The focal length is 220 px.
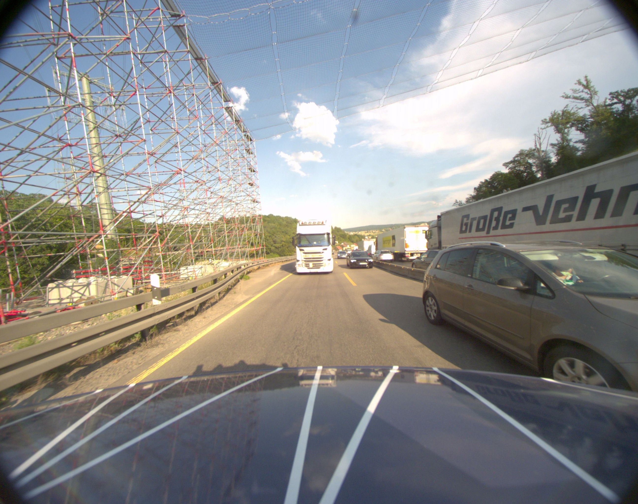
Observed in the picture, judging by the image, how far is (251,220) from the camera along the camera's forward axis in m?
24.9

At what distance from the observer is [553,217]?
27.4 ft

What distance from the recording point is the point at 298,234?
1458 cm

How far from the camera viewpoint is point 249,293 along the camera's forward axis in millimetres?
9439

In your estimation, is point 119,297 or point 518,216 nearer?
point 119,297

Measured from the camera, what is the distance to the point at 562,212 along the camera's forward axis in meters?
8.01

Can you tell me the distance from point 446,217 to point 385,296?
11083 millimetres

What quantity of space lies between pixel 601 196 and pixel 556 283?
21.4 ft

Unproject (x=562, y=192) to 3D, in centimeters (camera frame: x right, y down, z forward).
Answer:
(865, -220, 801)

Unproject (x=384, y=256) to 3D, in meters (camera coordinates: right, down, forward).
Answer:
(7.01, 0.26, 24.48)

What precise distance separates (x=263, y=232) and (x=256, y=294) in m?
22.0

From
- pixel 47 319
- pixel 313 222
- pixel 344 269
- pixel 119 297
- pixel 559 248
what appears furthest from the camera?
pixel 344 269

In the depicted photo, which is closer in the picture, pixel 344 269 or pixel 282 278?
pixel 282 278

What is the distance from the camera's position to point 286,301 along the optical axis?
770cm

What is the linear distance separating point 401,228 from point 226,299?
70.1ft

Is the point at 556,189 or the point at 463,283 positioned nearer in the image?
the point at 463,283

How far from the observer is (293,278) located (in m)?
14.0

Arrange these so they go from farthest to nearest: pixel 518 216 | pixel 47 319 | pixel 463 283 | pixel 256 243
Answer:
pixel 256 243
pixel 518 216
pixel 47 319
pixel 463 283

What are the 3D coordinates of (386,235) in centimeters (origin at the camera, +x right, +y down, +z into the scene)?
(937, -270, 3194)

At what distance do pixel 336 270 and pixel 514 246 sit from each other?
1108 centimetres

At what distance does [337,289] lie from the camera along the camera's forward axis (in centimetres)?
979

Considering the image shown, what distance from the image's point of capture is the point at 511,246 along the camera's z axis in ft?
33.3

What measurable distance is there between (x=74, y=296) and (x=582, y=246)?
17.3 meters
